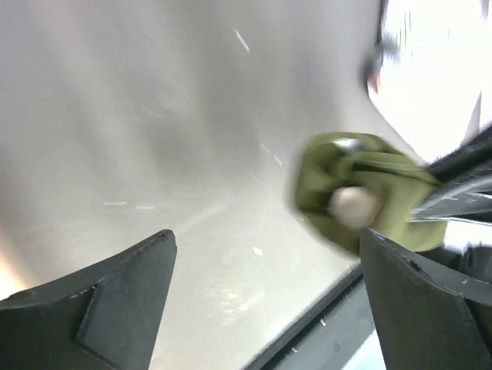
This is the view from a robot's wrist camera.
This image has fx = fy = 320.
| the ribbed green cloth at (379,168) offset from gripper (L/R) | 6.3 cm to the right. |
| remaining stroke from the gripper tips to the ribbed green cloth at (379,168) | 4.5 cm. |
